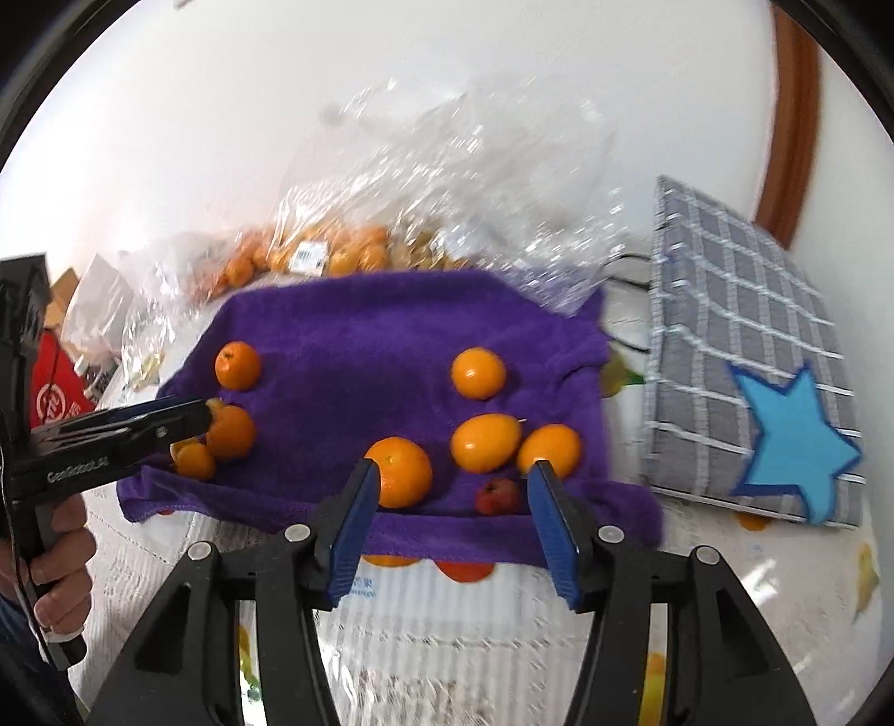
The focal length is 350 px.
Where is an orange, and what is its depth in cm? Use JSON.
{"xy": [400, 472], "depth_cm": 17.7}
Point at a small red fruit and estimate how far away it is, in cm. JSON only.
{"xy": [495, 495], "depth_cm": 17.1}
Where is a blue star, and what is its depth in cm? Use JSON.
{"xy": [749, 380], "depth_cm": 19.5}
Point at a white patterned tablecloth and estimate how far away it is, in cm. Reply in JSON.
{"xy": [447, 625], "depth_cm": 14.9}
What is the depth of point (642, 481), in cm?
18.6
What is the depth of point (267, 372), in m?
0.271
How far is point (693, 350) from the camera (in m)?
0.215
